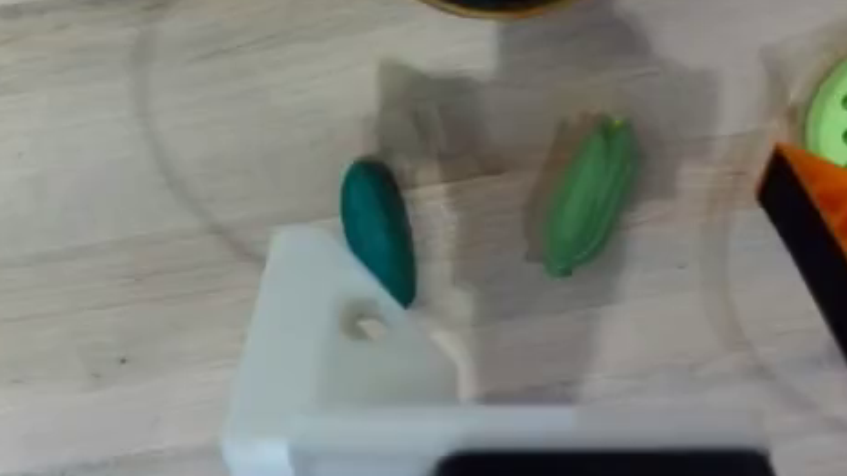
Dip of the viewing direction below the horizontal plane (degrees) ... 77
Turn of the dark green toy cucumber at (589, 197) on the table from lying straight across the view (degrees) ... 62
